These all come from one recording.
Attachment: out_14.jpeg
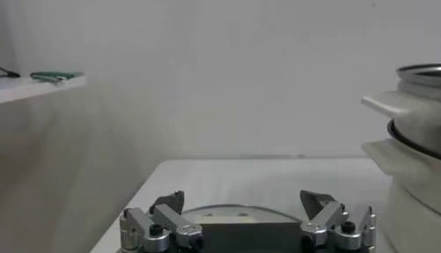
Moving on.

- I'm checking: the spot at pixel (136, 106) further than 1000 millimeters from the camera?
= No
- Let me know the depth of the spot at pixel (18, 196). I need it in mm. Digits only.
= 777
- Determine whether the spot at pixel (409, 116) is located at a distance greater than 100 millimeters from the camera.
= Yes
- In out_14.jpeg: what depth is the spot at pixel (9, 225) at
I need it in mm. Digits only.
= 806
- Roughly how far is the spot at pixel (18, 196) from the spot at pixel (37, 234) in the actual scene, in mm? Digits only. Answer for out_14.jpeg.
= 119
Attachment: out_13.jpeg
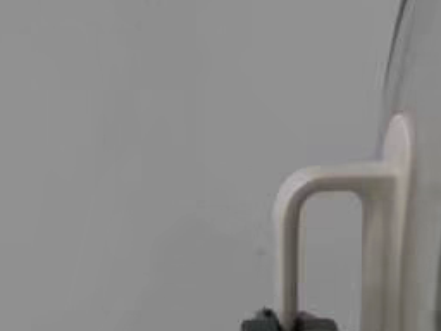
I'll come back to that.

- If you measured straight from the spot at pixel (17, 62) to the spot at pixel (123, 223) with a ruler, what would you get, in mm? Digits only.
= 174
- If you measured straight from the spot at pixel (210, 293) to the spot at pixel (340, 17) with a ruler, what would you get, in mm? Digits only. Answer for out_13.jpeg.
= 282
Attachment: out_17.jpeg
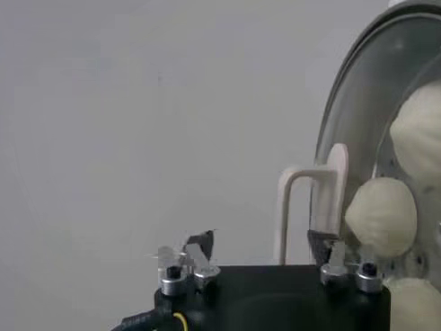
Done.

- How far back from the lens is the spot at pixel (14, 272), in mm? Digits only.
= 600
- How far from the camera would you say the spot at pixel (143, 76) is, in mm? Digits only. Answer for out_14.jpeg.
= 657
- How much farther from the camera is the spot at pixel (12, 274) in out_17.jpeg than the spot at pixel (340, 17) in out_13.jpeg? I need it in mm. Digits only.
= 90
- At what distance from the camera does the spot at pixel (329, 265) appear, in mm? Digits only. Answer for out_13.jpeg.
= 530
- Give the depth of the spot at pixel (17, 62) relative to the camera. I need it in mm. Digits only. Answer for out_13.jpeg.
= 532
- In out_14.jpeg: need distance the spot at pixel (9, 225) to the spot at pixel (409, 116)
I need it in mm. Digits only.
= 976
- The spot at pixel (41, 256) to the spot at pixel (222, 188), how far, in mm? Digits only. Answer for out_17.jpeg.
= 374
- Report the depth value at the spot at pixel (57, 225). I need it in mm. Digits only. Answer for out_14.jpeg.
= 789
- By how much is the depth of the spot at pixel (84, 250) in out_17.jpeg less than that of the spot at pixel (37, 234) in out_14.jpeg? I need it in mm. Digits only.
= 219
